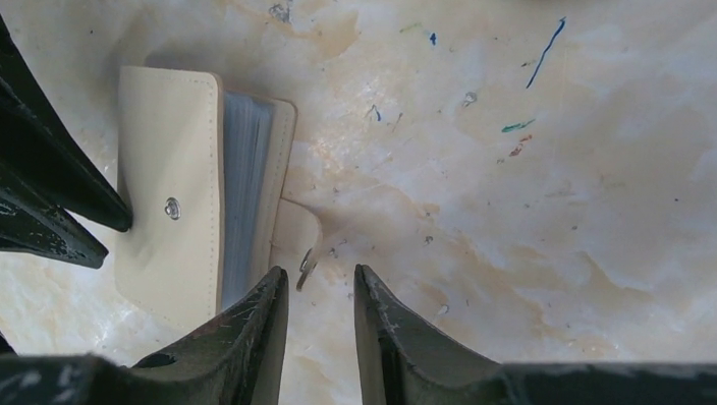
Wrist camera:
Which is the more distant of the point at (591,31) and the point at (359,173)? Answer: The point at (359,173) lies farther out.
Which is the more distant of the point at (445,316) and the point at (665,233)? Answer: The point at (445,316) lies farther out.
If I'm looking through this camera, how far away is the point at (517,309)? Answer: It's about 176 millimetres away.
What's the z-distance of the point at (240,24) from the camera? Answer: Approximately 184 millimetres.
